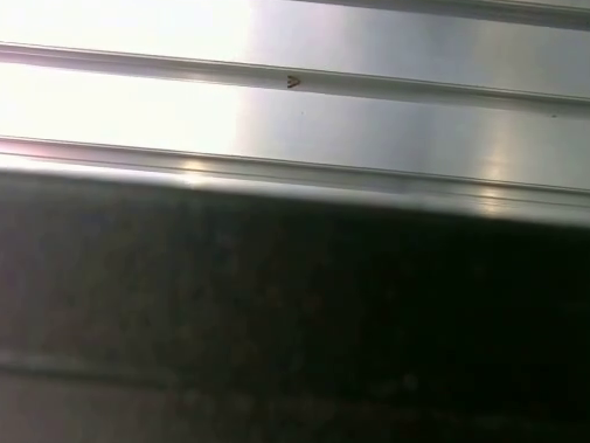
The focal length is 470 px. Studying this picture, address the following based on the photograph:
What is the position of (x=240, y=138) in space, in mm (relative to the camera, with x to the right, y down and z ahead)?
(-23, -35, 199)

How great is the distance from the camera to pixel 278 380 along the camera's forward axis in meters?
0.192

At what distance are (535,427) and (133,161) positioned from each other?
20.4cm

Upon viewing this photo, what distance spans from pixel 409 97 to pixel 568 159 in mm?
73

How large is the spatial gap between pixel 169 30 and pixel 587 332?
21.9cm

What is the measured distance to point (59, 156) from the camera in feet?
0.658

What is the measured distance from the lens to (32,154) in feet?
0.660

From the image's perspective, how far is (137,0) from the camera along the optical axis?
204 mm

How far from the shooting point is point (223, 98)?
202mm

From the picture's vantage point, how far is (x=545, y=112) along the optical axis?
19.6 centimetres

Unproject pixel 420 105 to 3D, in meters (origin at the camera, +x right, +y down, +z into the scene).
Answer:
(0.054, -0.050, 0.198)

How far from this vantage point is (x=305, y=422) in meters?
0.189

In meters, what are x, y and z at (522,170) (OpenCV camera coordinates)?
(0.097, -0.022, 0.192)

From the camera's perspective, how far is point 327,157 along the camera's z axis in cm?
19.7

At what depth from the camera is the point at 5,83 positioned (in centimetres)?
20.5

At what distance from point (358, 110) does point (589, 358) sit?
0.145 meters

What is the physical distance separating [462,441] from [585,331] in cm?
7.0

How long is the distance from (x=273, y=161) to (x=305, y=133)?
0.060 feet
